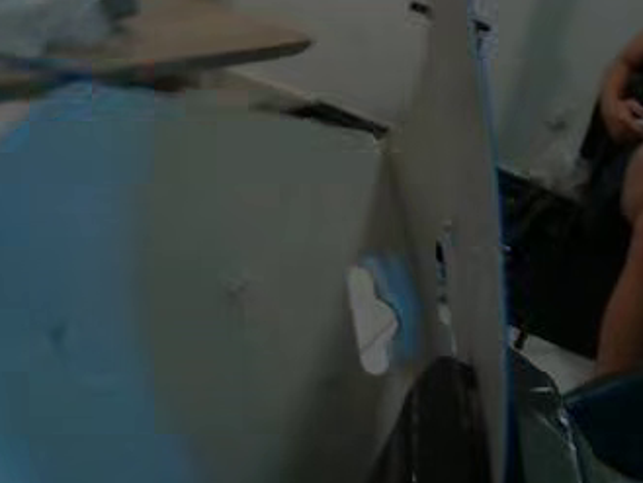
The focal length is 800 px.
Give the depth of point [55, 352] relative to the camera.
10.5 centimeters, roughly.
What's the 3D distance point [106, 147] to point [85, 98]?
My estimate is 0.9 centimeters.
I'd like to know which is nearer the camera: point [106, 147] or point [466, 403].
Point [466, 403] is closest.
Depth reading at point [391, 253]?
Roughly 13.2 centimeters from the viewpoint.
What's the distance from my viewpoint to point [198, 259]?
It's roughly 11.8 centimeters from the lens.
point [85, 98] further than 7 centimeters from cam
yes
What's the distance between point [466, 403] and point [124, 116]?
My estimate is 6.7 centimeters.
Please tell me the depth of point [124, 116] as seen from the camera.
Roughly 12.0 centimeters from the viewpoint.
